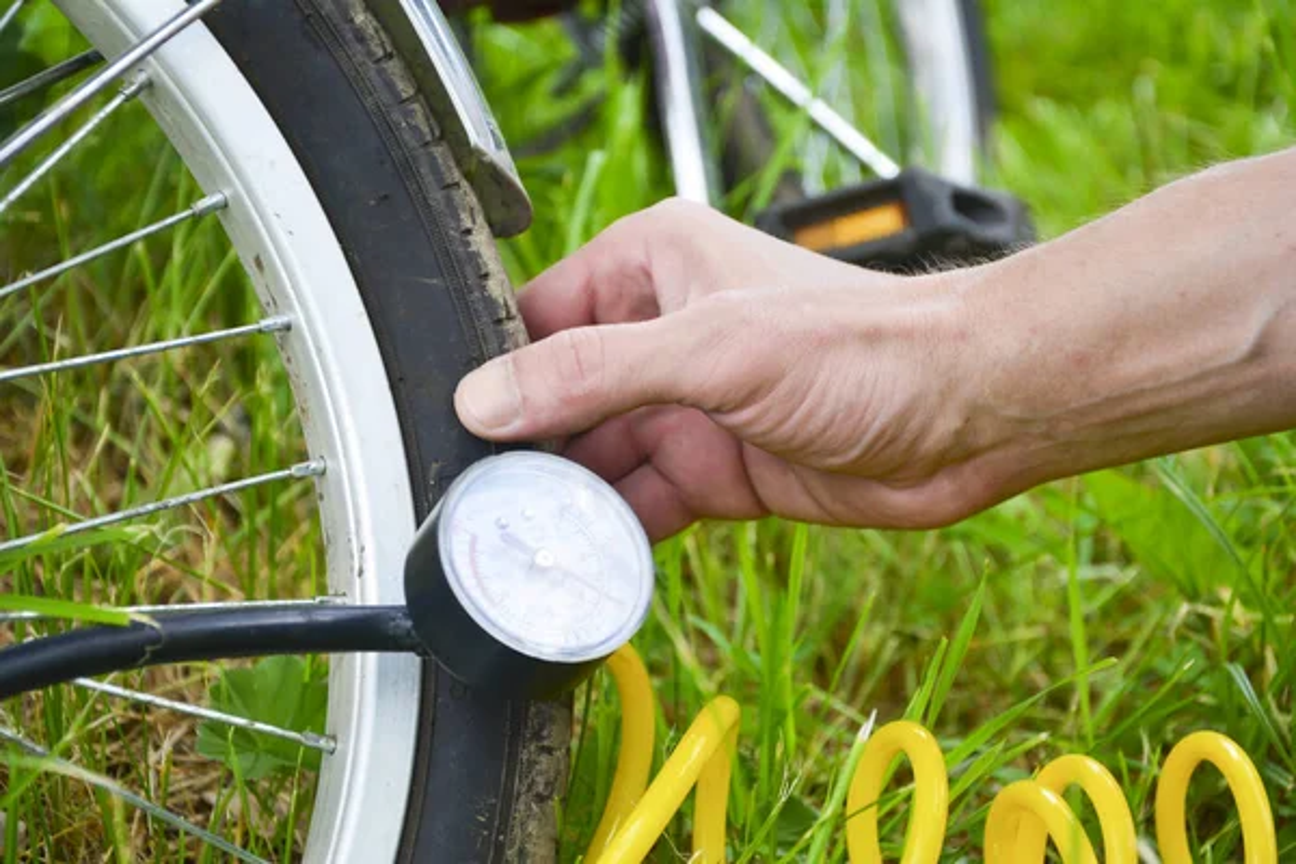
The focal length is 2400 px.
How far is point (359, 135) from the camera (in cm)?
64.0
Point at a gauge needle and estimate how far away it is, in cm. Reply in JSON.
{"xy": [554, 569], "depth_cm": 62.3}
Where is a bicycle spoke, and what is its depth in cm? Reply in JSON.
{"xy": [212, 716], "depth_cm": 63.5}
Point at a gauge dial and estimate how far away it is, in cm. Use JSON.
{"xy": [545, 558], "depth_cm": 62.3}
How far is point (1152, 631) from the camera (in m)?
0.89
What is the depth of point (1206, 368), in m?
0.66
